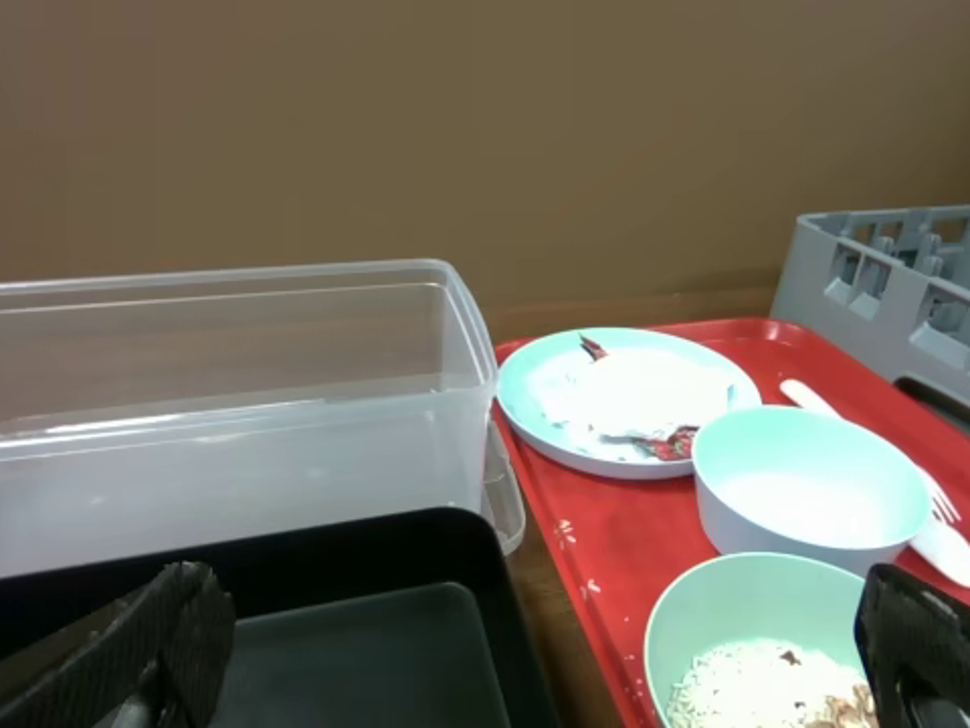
Input: Looking at the image, how far left or right of the fingertips is the red tray near (627, 542), in mm? Roughly is fine.
Output: 45 mm to the right
Input: Looking at the image, how far left or right of the fingertips is the white fork near (797, 391), in mm? Roughly is fine.
Output: 189 mm to the right
Input: Looking at the image, how far left or right of the fingertips is the black tray near (378, 638), in mm? Roughly is fine.
Output: 75 mm to the left
Input: From this vantage point, how far off is the white fork near (797, 391), in mm? Roughly is fine.
Output: 493 mm
